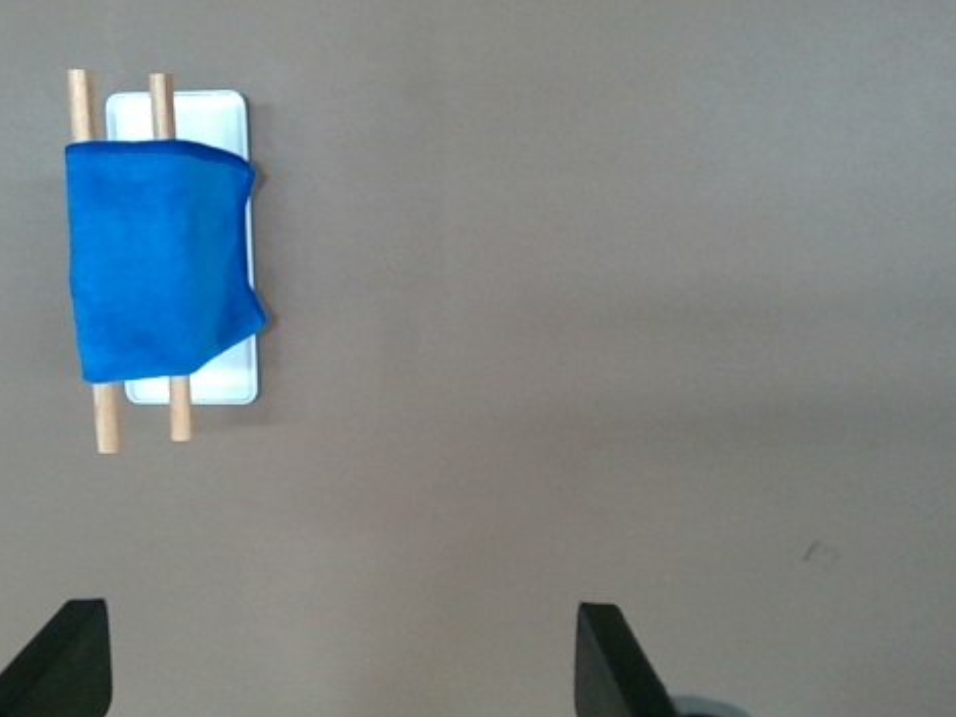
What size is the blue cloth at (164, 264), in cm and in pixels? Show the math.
Real size ≈ 14.9 cm
Edge pixels: (154, 142), (173, 374)
Size in pixels = sqrt((173 - 154)^2 + (374 - 142)^2) = 233 px
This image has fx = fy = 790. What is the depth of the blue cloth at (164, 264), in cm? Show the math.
Depth = focal length * real size / size in pixels = 790 * 14.9 / 233 = 50.5 cm
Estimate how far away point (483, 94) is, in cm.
58.7
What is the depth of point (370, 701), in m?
0.677
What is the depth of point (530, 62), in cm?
58.1
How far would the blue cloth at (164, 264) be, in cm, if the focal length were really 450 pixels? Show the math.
Depth = focal length * real size / size in pixels = 450 * 14.9 / 233 = 28.8 cm
